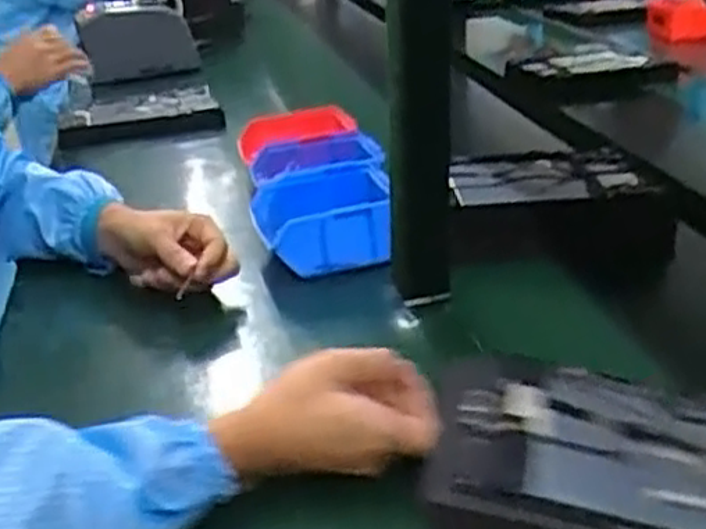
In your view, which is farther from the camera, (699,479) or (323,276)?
(323,276)

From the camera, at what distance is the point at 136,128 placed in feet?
4.352

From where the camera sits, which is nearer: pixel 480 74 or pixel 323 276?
pixel 323 276

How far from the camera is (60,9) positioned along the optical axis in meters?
2.258

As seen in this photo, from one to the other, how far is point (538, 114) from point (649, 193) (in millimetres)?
671

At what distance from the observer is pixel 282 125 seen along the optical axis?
44.77 inches

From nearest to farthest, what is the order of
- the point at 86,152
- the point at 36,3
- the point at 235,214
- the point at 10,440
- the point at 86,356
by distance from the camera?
the point at 10,440 < the point at 86,356 < the point at 235,214 < the point at 86,152 < the point at 36,3

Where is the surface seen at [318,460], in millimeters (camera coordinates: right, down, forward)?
(-21, 120, 572)

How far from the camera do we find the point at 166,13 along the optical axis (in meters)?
1.650

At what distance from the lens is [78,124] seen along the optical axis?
1405mm

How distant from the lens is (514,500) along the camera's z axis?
507 mm

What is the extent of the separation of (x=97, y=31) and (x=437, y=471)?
132.2 centimetres

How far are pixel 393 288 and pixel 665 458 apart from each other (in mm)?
327

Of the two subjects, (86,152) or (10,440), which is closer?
(10,440)

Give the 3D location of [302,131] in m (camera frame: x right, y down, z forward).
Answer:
(-0.061, -0.161, 1.107)

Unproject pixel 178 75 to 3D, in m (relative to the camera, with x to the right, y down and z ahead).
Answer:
(-0.329, -0.356, 1.721)

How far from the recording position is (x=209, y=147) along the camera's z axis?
1.301m

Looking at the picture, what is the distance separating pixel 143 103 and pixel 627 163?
0.737 metres

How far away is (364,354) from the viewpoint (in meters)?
0.603

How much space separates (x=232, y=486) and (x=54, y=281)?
0.452 m

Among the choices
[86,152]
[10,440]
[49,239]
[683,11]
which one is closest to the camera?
[10,440]

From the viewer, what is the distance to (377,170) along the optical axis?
37.87 inches

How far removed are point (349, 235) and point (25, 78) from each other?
0.646 m
